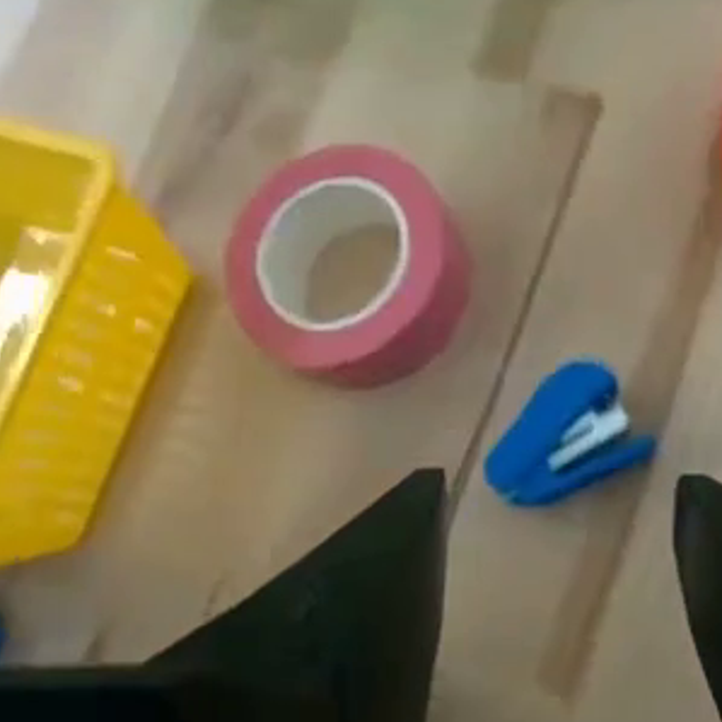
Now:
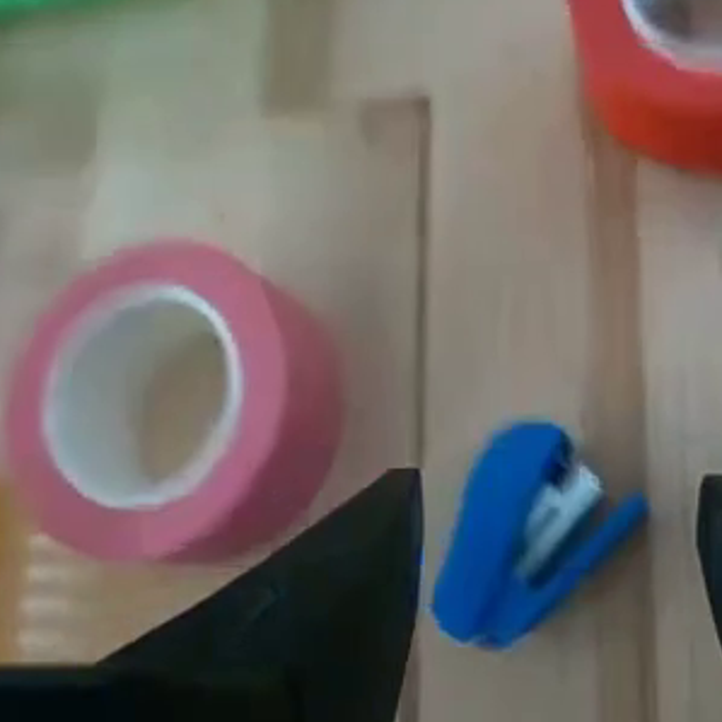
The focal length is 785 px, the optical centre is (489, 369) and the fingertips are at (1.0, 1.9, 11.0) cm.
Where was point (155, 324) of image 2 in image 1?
[355, 206]
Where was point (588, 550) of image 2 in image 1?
[605, 462]
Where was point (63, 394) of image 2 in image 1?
[275, 234]
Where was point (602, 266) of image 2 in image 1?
[686, 270]
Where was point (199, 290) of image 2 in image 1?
[393, 193]
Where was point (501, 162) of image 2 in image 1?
[639, 169]
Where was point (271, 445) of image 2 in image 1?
[414, 315]
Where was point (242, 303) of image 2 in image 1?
[421, 211]
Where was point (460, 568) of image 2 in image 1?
[512, 443]
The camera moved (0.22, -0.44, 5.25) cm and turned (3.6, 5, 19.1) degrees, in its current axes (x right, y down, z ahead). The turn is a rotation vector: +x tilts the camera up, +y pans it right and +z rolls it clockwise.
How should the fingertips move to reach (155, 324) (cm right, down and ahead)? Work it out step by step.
Match in image 1: (355, 206)
Lens distortion: small
Corrected for the turn = (355, 206) rotated by (-3.6, -5, -19.1) degrees = (247, 318)
Disparity in x = 247 - 155 = 92 px
Pixels from centre = 247 - 489 = -242 px
Depth = (focal length × move right - pixels from centre × move ahead) / disparity = (785 × 0.22 - (-242) × 5.25) / 92 = (172.7 - (-1270.5)) / 92 = 1443.2 / 92 = 15.7 cm
Right of the camera = (x - centre x) × depth / focal length = (155 - 489) × 15.7 / 785 = -6.7 cm
Down from the camera = (y - centre y) × depth / focal length = (324 - 369) × 15.7 / 785 = -0.9 cm
Offset = (right, down, depth) - fingertips = (-6.7, -0.9, 15.7) - (1.0, 1.9, 11.0) = (-7.7, -2.8, 4.7) cm
Would the fingertips close on that exact spot? no
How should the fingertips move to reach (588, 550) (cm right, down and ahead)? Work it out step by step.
Match in image 1: (605, 462)
Lens distortion: small
Corrected for the turn = (605, 462) rotated by (-3.6, -5, -19.1) degrees = (570, 478)
Disparity in y = 478 - 550 = -72 px
Pixels from centre = 478 - 369 = 109 px
Depth = (focal length × move down - pixels from centre × move ahead) / disparity = (785 × (-0.44) - 109 × 5.25) / (-72) = (-345.4 - 572.25) / (-72) = -917.65 / (-72) = 12.7 cm
Right of the camera = (x - centre x) × depth / focal length = (588 - 489) × 12.7 / 785 = 1.6 cm
Down from the camera = (y - centre y) × depth / focal length = (550 - 369) × 12.7 / 785 = 2.9 cm
Offset = (right, down, depth) - fingertips = (1.6, 2.9, 12.7) - (1.0, 1.9, 11.0) = (0.6, 1.0, 1.7) cm
Would the fingertips close on that exact spot? maybe
